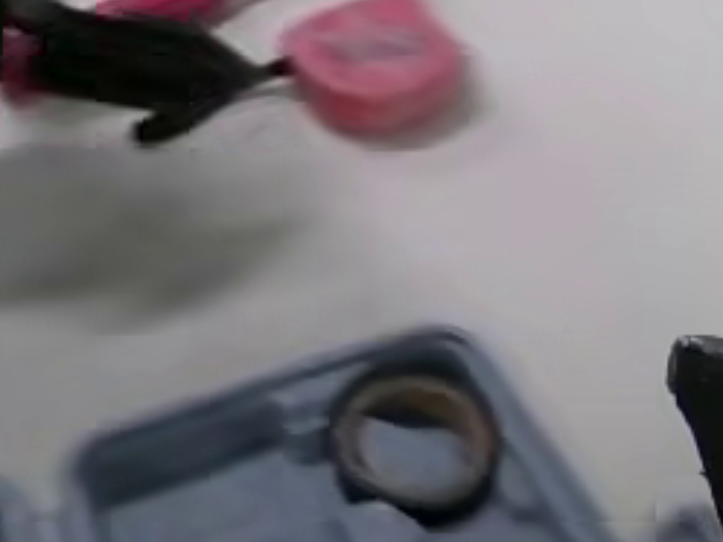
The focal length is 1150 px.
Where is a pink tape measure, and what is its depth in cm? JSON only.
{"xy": [374, 62], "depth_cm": 39.7}
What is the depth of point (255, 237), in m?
0.360
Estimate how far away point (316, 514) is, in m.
0.288
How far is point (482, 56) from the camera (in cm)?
41.4
